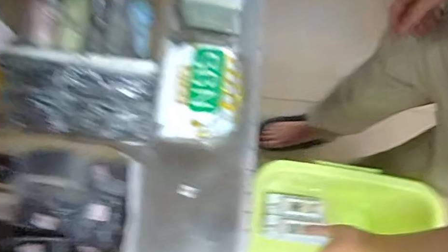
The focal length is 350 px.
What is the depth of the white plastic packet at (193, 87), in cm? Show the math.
Edges: (199, 43), (199, 142)
Physical size ≈ 15.8 cm
Size in the image = 142 - 43 = 99 px
Distance = focal length · physical size / size in the image = 350 · 15.8 / 99 = 55.9 cm
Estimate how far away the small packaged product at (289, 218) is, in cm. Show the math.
Edges: (261, 217), (325, 217)
Physical size ≈ 16.6 cm
Size in the image = 325 - 261 = 64 px
Distance = focal length · physical size / size in the image = 350 · 16.6 / 64 = 90.8 cm
